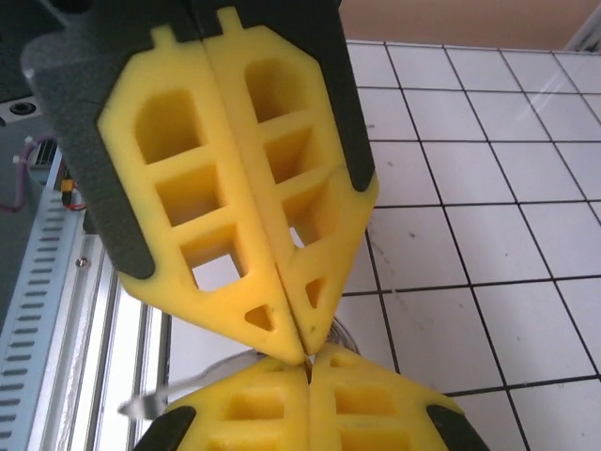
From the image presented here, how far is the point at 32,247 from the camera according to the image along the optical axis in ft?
1.134

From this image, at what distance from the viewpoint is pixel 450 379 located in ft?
1.098

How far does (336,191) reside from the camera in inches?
2.81

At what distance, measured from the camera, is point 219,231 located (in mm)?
67

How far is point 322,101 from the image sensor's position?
0.069 metres

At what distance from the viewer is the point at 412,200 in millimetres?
431

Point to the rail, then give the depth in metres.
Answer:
(72, 311), 0.322 metres

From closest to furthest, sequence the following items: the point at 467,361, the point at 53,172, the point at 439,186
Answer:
the point at 467,361 < the point at 53,172 < the point at 439,186

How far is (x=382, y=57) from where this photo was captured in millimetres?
561

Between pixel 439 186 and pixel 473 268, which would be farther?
pixel 439 186

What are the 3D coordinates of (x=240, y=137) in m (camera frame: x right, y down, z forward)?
(-0.010, -0.016, 0.064)

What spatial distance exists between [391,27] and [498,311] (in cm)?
49.7

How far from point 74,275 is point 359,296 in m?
0.267

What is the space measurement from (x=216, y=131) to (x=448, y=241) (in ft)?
1.280

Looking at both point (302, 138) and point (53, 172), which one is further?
point (53, 172)

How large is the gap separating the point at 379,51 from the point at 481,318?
1.370ft

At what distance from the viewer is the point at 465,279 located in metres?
0.388

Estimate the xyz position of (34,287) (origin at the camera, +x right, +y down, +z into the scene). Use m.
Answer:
(-0.237, 0.052, 0.328)
